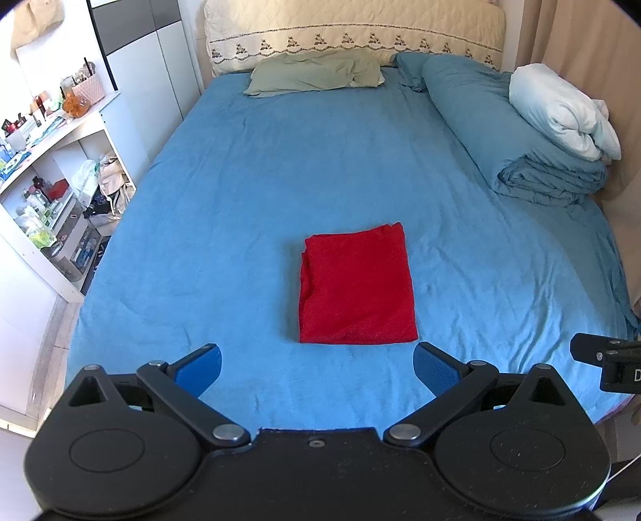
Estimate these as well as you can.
How far from the camera would you say the folded red garment is? Report lengths in cm.
Around 59.6 cm.
In three-dimensional space, how far apart are the surface at (168, 390) and the surface at (98, 201)? Report lengths in cm.
About 138.4 cm.
